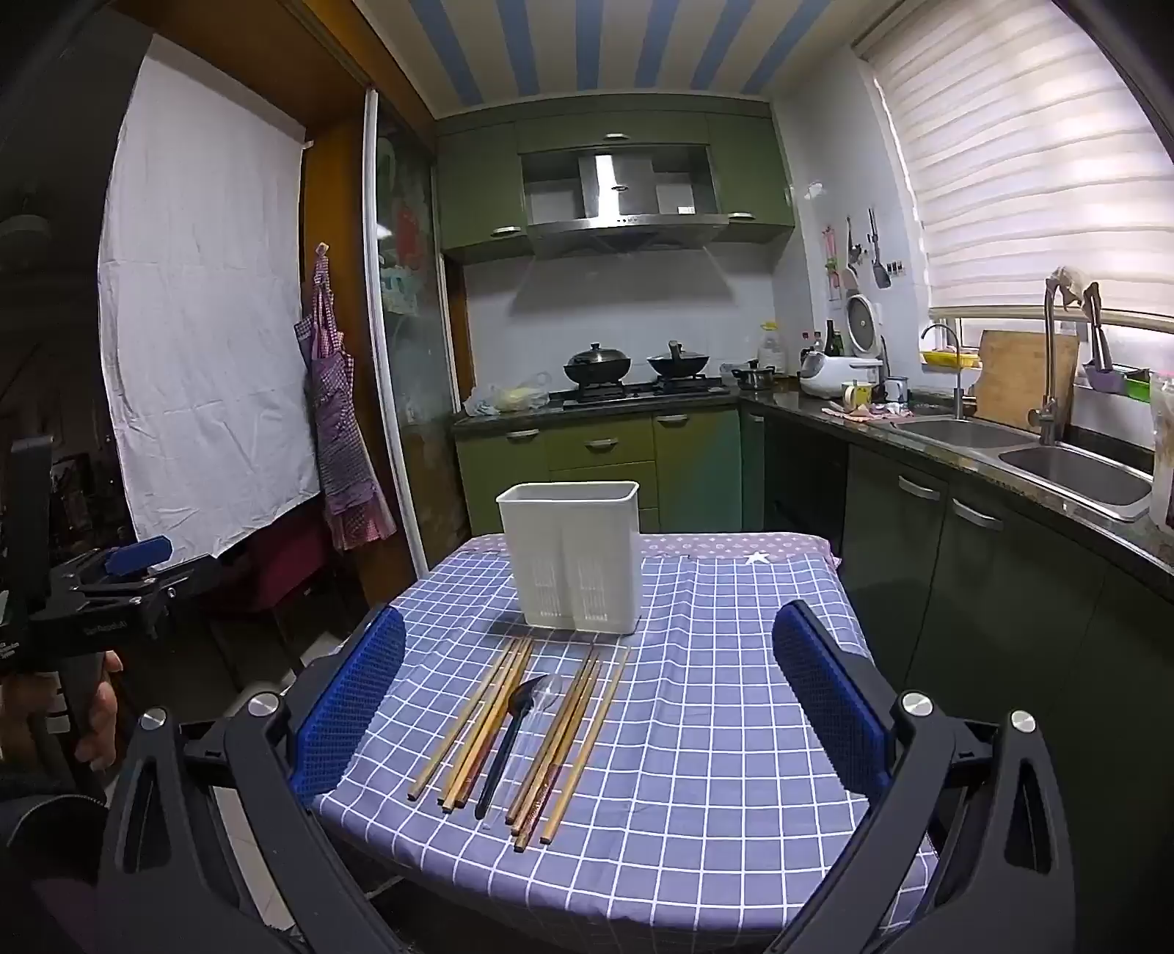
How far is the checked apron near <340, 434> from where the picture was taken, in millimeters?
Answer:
1300 mm
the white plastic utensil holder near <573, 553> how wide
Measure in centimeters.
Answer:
14.3 cm
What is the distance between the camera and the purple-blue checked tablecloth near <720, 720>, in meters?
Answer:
0.329 m
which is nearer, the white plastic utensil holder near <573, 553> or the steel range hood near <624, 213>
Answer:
the white plastic utensil holder
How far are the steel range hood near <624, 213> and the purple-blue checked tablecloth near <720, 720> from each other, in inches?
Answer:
85.5 in
